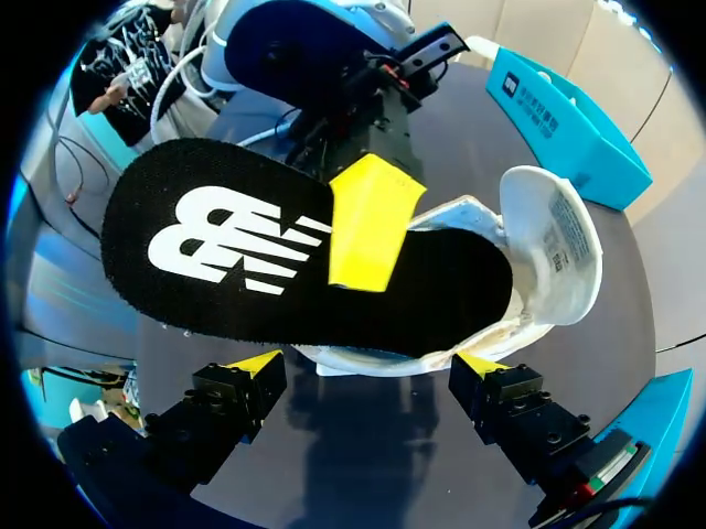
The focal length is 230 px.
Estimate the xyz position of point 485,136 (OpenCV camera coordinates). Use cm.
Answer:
(20.5, -23.6, 31.8)

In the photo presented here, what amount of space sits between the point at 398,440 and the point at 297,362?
0.121 meters

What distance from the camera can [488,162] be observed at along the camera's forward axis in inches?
11.50

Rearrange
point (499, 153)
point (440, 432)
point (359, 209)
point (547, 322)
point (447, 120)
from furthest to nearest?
point (447, 120) > point (499, 153) > point (440, 432) > point (547, 322) > point (359, 209)

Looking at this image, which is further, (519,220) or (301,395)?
(301,395)

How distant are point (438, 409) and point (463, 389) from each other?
0.109 meters

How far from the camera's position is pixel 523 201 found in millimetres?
99

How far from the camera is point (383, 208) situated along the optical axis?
0.066 meters

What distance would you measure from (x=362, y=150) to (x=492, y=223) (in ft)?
0.344

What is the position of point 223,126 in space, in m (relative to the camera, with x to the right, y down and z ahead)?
(-0.295, -0.294, 0.334)

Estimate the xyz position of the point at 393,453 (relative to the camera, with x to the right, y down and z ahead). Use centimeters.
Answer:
(2.3, 17.0, 16.7)

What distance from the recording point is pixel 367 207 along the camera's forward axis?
0.208 ft

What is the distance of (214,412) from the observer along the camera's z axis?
0.050 meters

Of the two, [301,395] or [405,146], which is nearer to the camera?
[405,146]

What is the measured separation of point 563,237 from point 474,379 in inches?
3.30

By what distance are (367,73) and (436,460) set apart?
288 millimetres

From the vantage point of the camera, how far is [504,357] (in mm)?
197

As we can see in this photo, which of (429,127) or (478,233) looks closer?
(478,233)

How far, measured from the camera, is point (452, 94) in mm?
374

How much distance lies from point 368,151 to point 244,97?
1.898ft

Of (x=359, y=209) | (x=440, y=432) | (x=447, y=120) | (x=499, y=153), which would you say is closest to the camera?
(x=359, y=209)

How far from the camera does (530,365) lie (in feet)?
0.633

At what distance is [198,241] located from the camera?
0.156 feet
